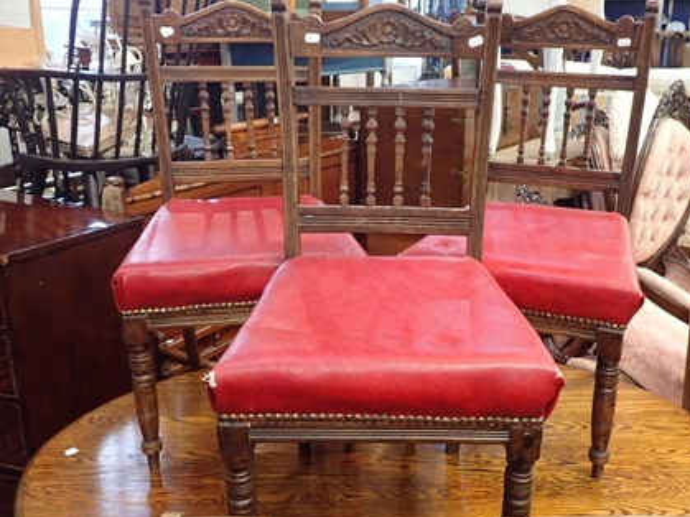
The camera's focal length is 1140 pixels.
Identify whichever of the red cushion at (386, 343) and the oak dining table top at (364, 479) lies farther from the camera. oak dining table top
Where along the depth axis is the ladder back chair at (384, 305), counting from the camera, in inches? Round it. 71
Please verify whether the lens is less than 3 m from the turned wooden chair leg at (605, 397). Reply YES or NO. YES
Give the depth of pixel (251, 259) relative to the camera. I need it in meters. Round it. 2.06
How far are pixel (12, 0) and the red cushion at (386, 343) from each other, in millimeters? 1957
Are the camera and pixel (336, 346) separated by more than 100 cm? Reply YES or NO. YES
